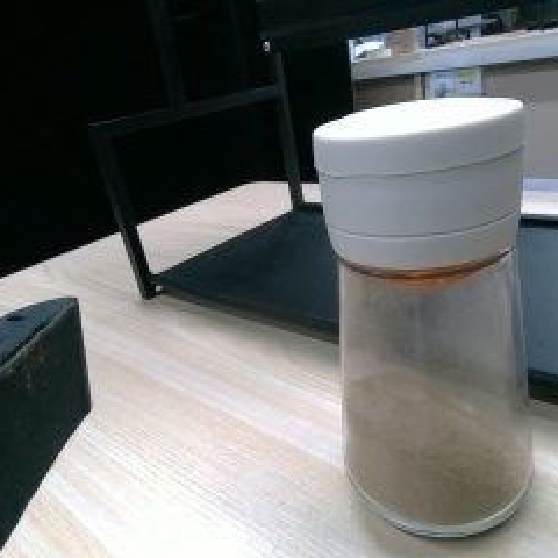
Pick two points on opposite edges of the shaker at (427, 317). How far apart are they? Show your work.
True size: about 5.6 cm
Opposite edges: (340, 320), (521, 315)
Apparent size = sqrt((521 - 340)^2 + (320 - 315)^2) = 181 px
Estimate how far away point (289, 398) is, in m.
0.25
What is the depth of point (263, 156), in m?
1.67
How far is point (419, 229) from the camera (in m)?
0.13
